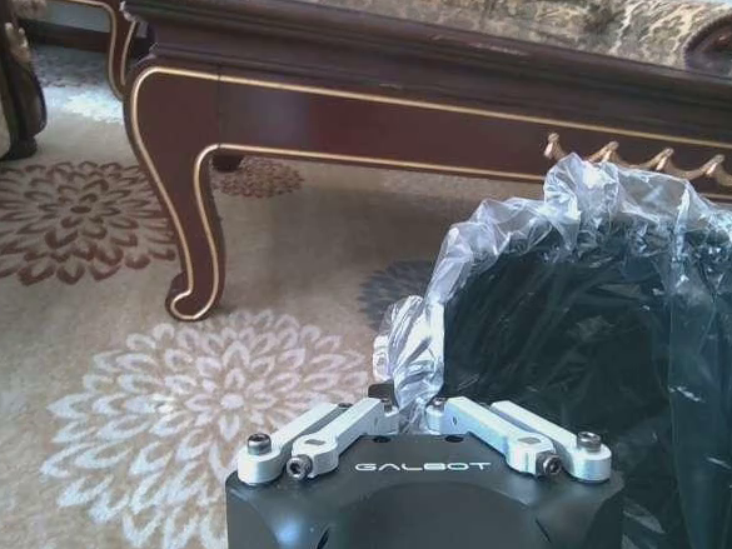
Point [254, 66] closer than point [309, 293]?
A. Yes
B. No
A. Yes
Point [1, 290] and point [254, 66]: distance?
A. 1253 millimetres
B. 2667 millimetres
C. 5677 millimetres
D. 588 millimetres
D. 588 millimetres
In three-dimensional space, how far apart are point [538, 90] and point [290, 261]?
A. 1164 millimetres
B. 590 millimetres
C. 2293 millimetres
B. 590 millimetres
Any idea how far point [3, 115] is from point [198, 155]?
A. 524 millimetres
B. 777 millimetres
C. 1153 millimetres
B. 777 millimetres
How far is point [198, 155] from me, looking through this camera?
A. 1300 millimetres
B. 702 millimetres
B. 702 millimetres
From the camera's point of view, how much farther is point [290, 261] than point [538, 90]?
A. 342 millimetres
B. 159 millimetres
A. 342 millimetres
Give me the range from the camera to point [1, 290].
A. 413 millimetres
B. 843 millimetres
B. 843 millimetres
